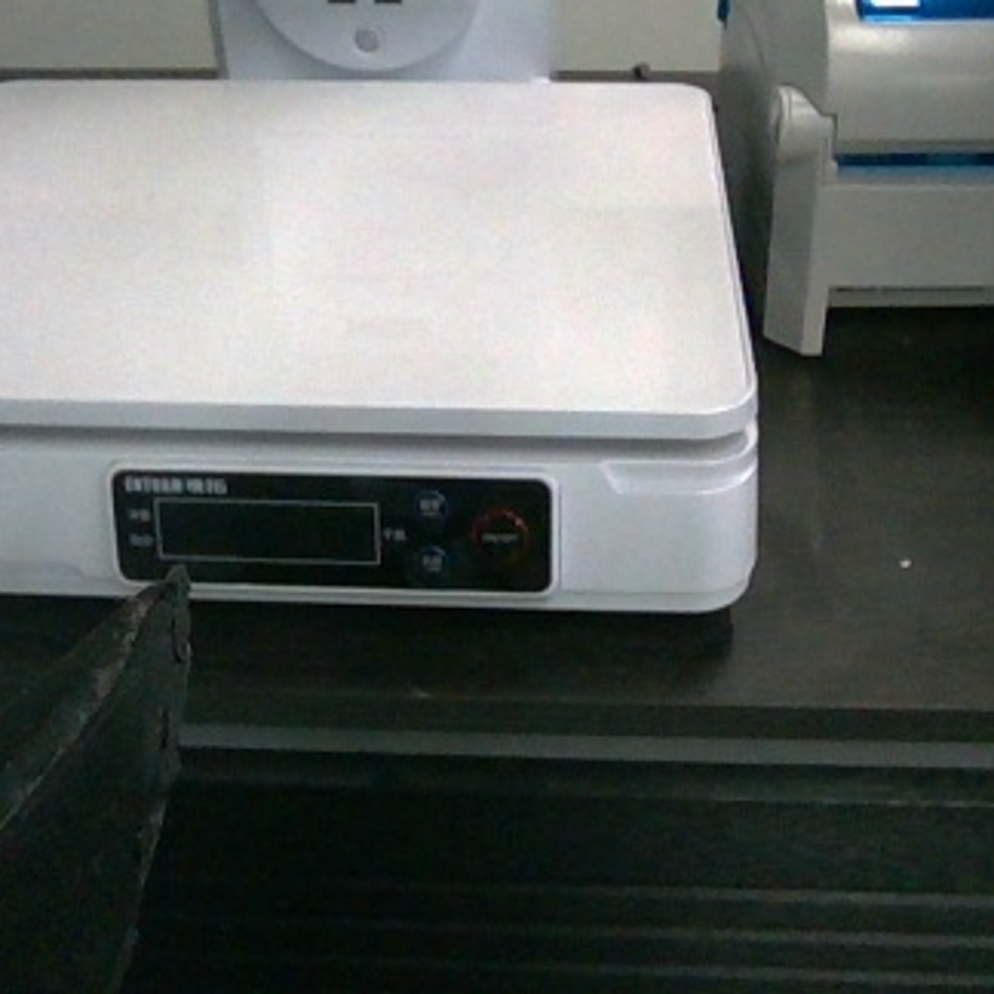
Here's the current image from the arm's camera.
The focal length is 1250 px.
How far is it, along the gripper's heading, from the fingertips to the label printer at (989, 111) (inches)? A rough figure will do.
16 in.
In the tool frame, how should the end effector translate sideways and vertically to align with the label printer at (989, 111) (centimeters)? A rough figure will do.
Right by 15 cm and down by 10 cm.
